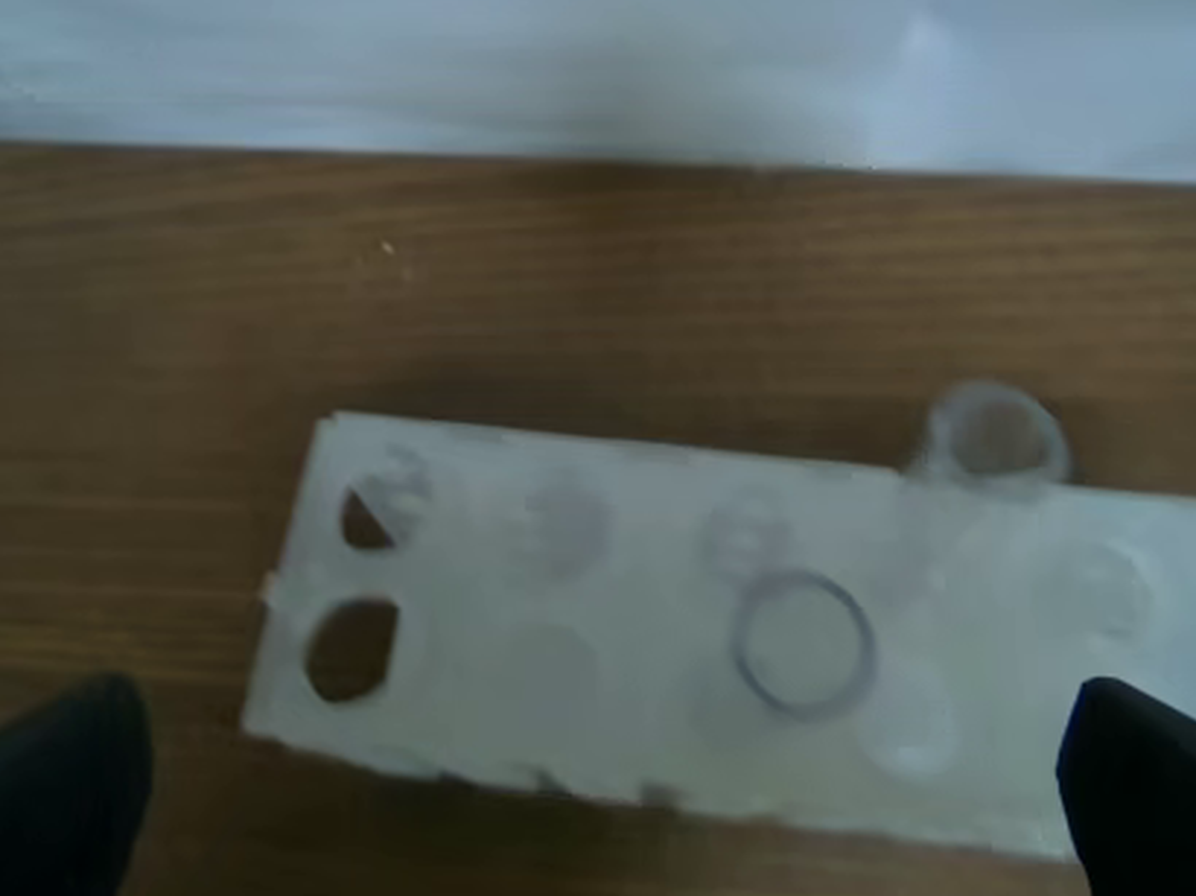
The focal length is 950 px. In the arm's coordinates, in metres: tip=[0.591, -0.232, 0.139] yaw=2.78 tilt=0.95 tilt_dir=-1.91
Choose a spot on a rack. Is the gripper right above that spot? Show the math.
Rack: pixel (619, 701)
Going straight down, the gripper lands at: (608, 787)
Error right in the image ≈ 0.002 m
Error up in the image ≈ 0.012 m
Image right, in the arm's axes = (cos(yaw), sin(yaw)) = (cos(2.78), sin(2.78)) = (-0.935, 0.354)
Image up, in the arm's axes = (-sin(yaw), cos(yaw)) = (-0.354, -0.935)
Move = error right · image right + error up · image up = 0.002 · (-0.935, 0.354) + 0.012 · (-0.354, -0.935) = (-0.006, -0.011) m
Target = tip + move = (0.591, -0.232) + (-0.006, -0.011) = (0.585, -0.243) m
Distance to move = √((-0.006)² + (-0.011)²) = 0.013 m
Lined up (within 0.02 m)? 0.013 < 0.02, so yes
